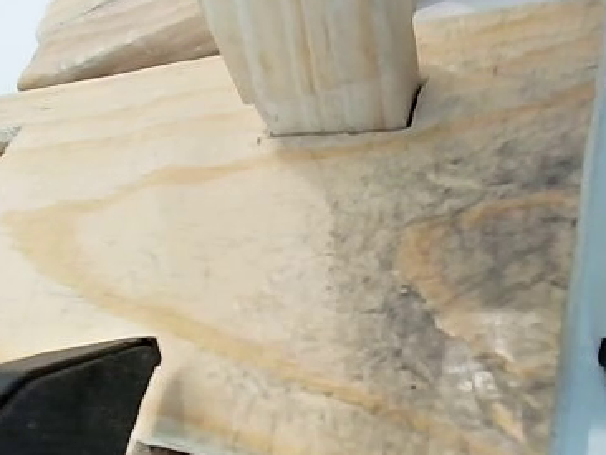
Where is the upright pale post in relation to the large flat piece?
The post is set into a slot in the large flat piece.
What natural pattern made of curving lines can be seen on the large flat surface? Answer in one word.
Grain
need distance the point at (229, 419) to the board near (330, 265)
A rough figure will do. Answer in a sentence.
That's roughly 4 centimeters.
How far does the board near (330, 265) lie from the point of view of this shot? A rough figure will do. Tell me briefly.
10 centimeters.
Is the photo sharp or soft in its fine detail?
The photo looks somewhat soft, with fine detail smeared.
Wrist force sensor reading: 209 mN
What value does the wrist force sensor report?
209 mN
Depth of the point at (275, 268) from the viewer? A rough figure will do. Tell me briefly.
About 10 centimeters.
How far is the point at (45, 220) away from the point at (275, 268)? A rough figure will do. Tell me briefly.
Estimated: 8 centimeters.
